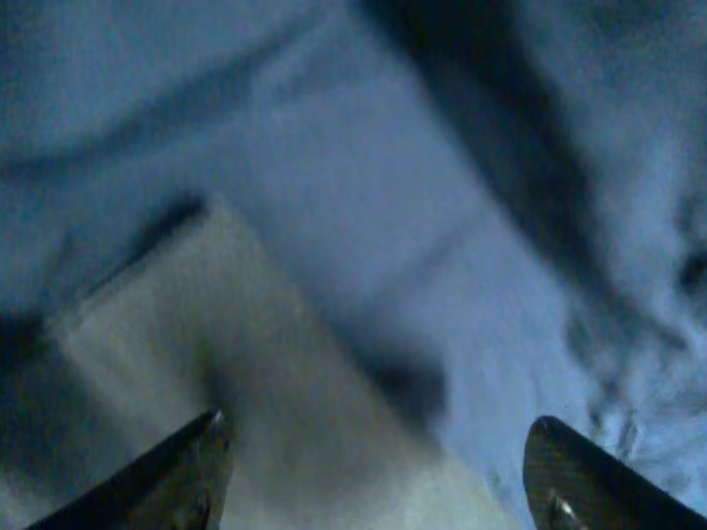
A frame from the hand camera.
Prompt: How far is pixel x=444, y=271 from me, looking through this camera? Give it in centimeters.
Response: Its depth is about 11.5 centimeters.

Prompt: I'd like to know the distance between pixel x=50, y=486 and pixel x=495, y=251. Give it in centimeters.
Response: It comes to 11.8 centimeters.

Prompt: Report the point-to-point distance between pixel x=181, y=152 and pixel x=36, y=184. Give it in centimeters.
Response: Best guess: 3.1 centimeters.

Prompt: Based on this photo, what's the distance between pixel x=50, y=501 and pixel x=307, y=277? Give it in centimeters.
Response: About 7.8 centimeters.

Prompt: What's the camera's distance to pixel x=50, y=486? Give it in centimeters.
Response: It's 11.2 centimeters away.

Prompt: How far off is pixel x=36, y=184 from whoever took this picture? Give it in centimeters.
Response: It's about 10.2 centimeters away.

Prompt: From where this photo was taken, how far away is pixel x=50, y=501? Give it in centimeters.
Response: 11.2 centimeters, roughly.

